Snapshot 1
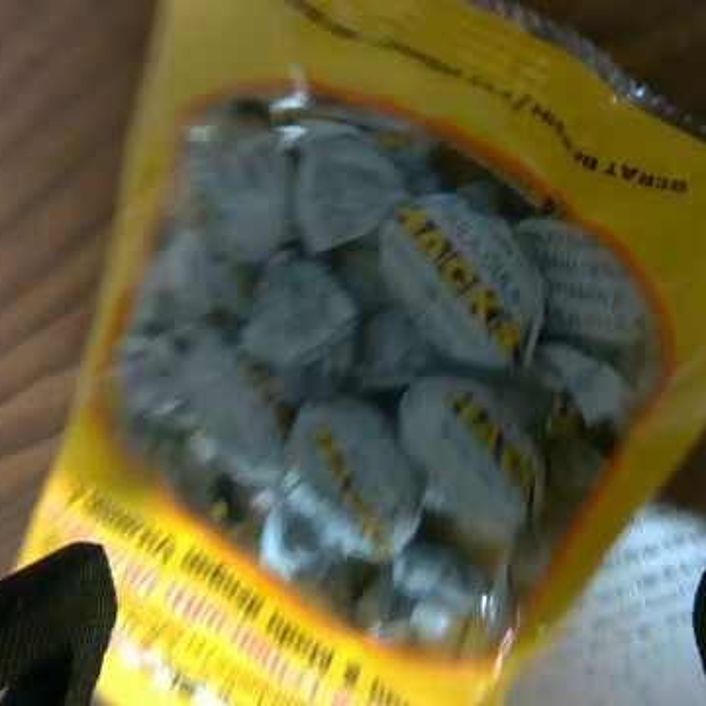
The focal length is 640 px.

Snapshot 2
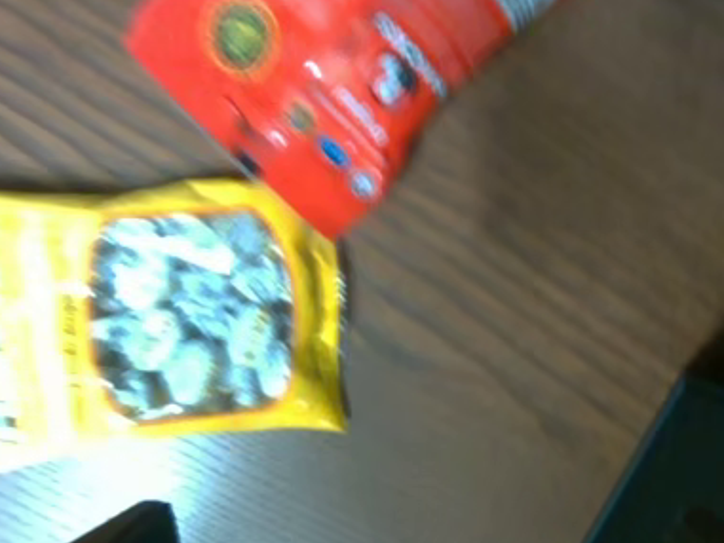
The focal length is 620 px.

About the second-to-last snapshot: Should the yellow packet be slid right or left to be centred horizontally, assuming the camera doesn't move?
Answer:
left
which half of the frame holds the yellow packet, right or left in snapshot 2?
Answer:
left
